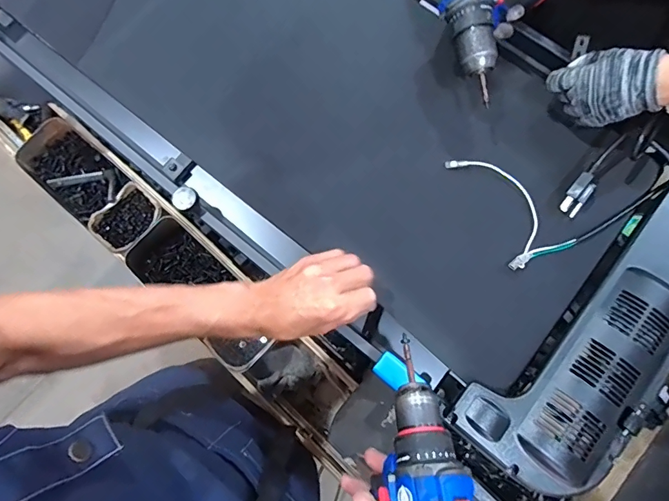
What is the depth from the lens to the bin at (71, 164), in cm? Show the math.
Edge pixels: (33, 133), (107, 203)
Real size across the line of sight ≈ 20.6 cm
Apparent size = √((107 − 33)² + (203 − 133)²) = 102 px
Focal length ≈ 430 px
Distance = focal length × real size ÷ apparent size = 430 × 20.6 ÷ 102 = 86.8 cm
